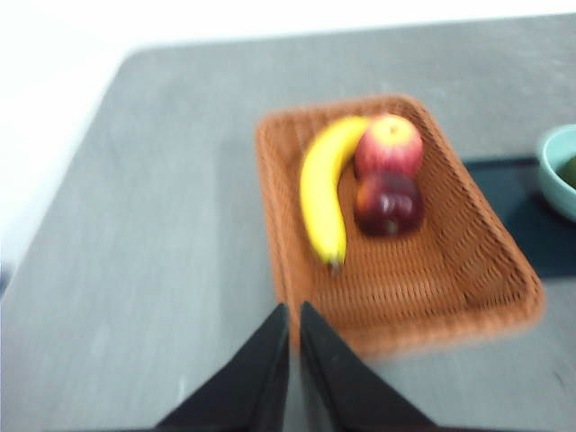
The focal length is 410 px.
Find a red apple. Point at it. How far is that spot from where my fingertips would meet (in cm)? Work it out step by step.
Where the fingertips would meet: at (298, 314), depth ~ 12.3 cm
Red apple: at (391, 143), depth ~ 40.0 cm
Ahead = object depth - fingertip depth = 40.0 - 12.3 = 27.7 cm
Right of the fingertips ~ 9.3 cm
Down from the fingertips ~ -10.1 cm
Straight-line distance = sqrt(ahead**2 + right**2 + down**2) = sqrt(27.7**2 + 9.3**2 + (-10.1)**2) = 30.9 cm
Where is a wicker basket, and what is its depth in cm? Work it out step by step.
Location: (453, 281)
Opposite edges: (269, 244), (487, 204)
Apparent span = sqrt((487 - 269)**2 + (244 - 204)**2) = 222 px
True span ~ 19.2 cm
Depth = focal length * true span / apparent span = 410 * 19.2 / 222 = 35.5 cm
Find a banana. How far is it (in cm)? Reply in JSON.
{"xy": [330, 150], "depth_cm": 43.2}
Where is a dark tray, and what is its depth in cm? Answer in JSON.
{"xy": [544, 236], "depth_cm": 40.2}
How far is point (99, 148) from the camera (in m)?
0.55
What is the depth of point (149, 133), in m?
0.56
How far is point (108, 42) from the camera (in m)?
0.70
